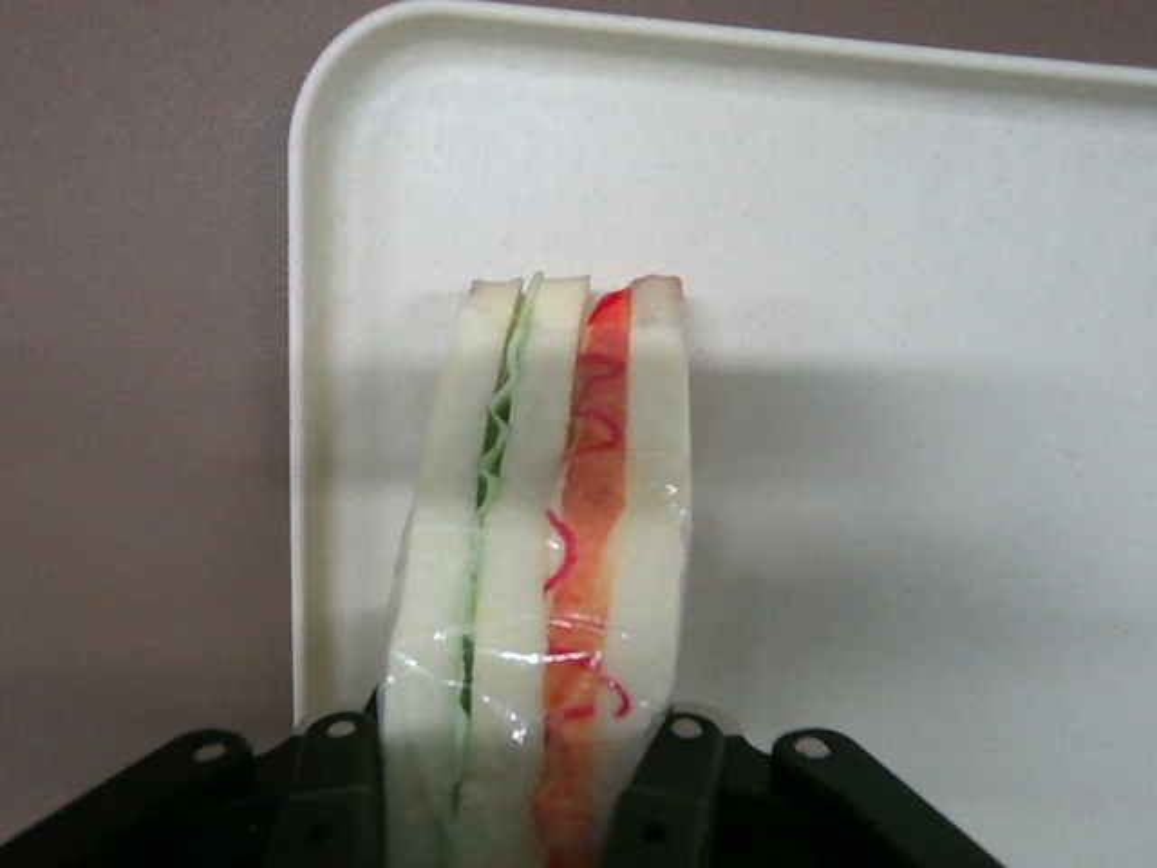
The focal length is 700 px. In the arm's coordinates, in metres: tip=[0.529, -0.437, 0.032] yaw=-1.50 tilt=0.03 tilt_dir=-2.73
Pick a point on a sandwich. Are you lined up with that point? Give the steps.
Sandwich: at (552, 561)
Going straight down, the gripper lands at: (537, 611)
Offset right in the picture ≈ 0.007 m
Offset up in the picture ≈ 0.041 m
Picture right, in the arm's axes = (cos(yaw), sin(yaw)) = (cos(-1.50), sin(-1.50)) = (0.071, -0.997)
Picture up, in the arm's axes = (-sin(yaw), cos(yaw)) = (0.997, 0.071)
Move = offset right × picture right + offset up × picture up = 0.007 × (0.071, -0.997) + 0.041 × (0.997, 0.071) = (0.041, -0.004) m
Target = tip + move = (0.529, -0.437) + (0.041, -0.004) = (0.570, -0.441) m
Distance to move = √(0.041² + (-0.004)²) = 0.041 m
Lined up (within 0.02 m)? 0.041 ≥ 0.02, so no
